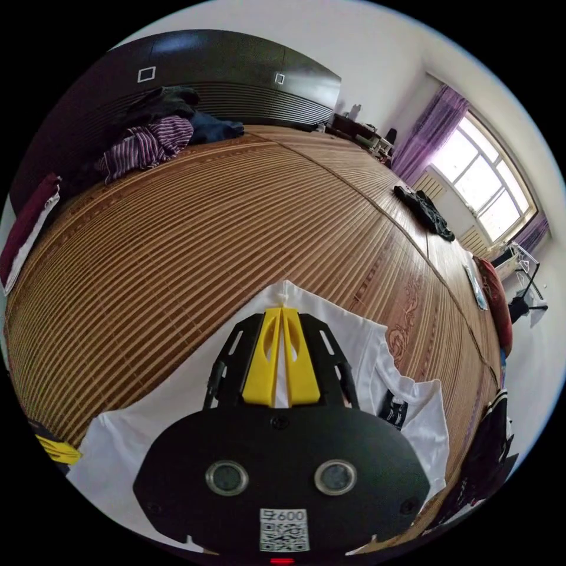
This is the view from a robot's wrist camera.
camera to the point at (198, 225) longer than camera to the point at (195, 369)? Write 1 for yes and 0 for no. 1
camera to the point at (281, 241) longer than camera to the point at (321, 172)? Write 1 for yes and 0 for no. 0
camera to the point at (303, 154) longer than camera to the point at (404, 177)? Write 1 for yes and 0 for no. 0
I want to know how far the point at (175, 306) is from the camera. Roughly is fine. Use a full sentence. The range from the camera to the point at (175, 306) is 186 mm.
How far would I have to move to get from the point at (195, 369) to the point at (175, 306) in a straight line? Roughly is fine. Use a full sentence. Measured in 3D, the distance from the point at (195, 369) to the point at (175, 306) is 83 mm.
